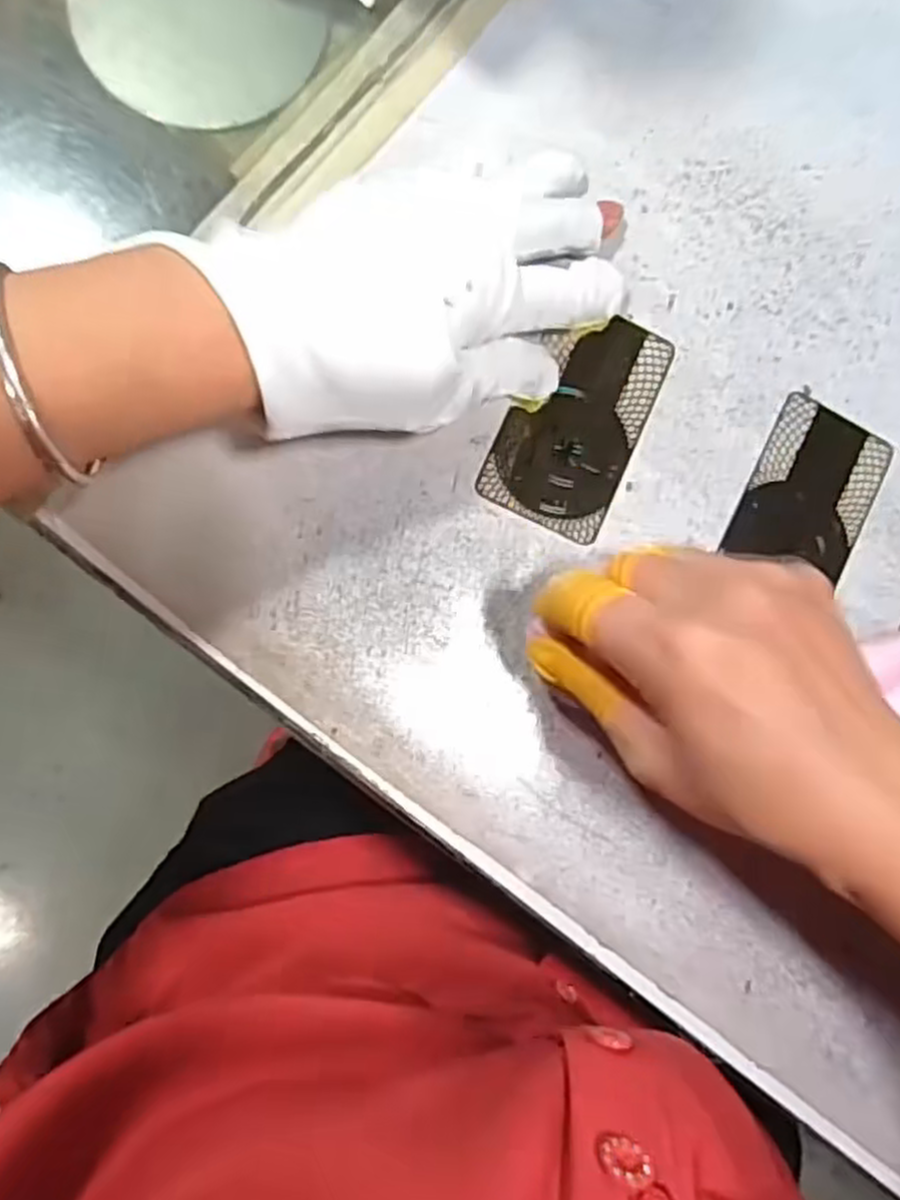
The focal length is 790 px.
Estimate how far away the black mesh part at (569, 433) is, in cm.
29.6
